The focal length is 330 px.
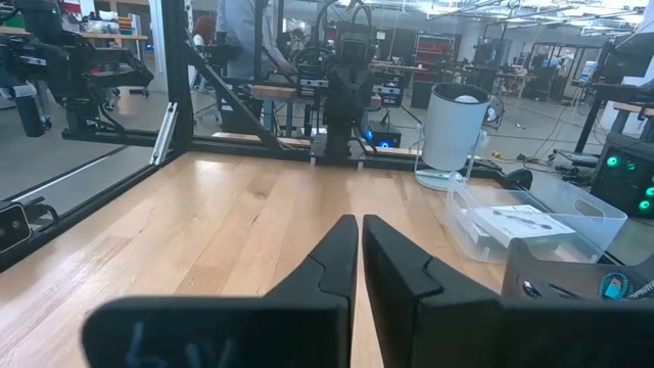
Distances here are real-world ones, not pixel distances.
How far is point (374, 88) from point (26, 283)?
0.548 m

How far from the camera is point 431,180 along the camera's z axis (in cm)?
68.6

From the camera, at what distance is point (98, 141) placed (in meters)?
0.770

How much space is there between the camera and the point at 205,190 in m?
0.580

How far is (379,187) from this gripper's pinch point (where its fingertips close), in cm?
56.5

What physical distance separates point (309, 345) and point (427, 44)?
4.439 metres

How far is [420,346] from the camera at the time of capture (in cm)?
6.4

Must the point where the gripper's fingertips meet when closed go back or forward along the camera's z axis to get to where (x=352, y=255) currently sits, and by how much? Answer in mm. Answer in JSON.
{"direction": "back", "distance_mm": 32}

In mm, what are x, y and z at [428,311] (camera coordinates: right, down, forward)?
(19, 23, 60)

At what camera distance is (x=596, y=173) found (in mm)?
3523

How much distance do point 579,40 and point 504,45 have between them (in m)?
0.882

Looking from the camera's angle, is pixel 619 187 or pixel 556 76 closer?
pixel 619 187

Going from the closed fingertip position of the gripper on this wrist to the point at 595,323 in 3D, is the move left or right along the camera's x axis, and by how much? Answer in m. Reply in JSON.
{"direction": "right", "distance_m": 0.018}

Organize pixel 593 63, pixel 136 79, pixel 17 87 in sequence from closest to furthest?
pixel 17 87, pixel 136 79, pixel 593 63

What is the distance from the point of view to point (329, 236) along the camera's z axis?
0.089 metres

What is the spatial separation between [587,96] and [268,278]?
481.0cm

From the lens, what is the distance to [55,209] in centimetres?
46.5

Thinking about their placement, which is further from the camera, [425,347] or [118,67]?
[118,67]

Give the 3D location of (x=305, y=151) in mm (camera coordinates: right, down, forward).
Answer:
(-50, -76, 769)

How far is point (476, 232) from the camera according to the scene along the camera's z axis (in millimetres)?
480

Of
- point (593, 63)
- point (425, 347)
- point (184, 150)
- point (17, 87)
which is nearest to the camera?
point (425, 347)

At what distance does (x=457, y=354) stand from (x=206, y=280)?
35.1 cm

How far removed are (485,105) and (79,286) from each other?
2.153ft

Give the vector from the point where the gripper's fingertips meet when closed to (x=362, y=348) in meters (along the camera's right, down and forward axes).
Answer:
(0.021, 0.127, 0.186)

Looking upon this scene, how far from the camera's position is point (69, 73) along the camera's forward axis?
0.657 m

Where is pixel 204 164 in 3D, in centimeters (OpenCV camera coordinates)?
(-25.8, -4.4, 70.3)
